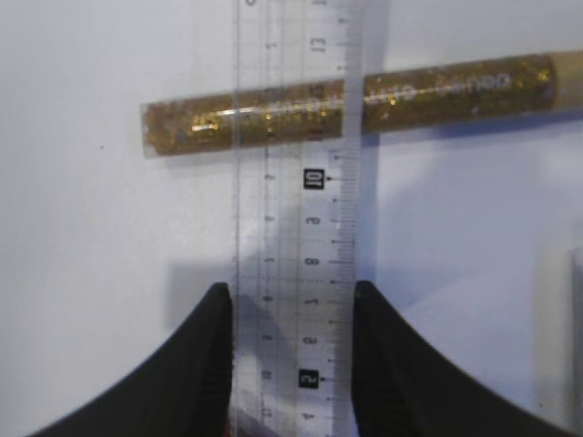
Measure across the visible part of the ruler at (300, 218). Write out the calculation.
True span ≈ 3.2 cm
Edges: (235, 218), (357, 218)
Apparent span = 357 - 235 = 122 px
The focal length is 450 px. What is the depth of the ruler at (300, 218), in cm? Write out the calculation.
Depth = focal length * true span / apparent span = 450 * 3.2 / 122 = 11.8 cm
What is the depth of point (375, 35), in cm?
11.5
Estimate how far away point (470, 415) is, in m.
0.064
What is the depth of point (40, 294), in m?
0.136
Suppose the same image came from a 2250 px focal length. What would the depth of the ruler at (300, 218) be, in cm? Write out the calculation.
Depth = focal length * true span / apparent span = 2250 * 3.2 / 122 = 59.0 cm
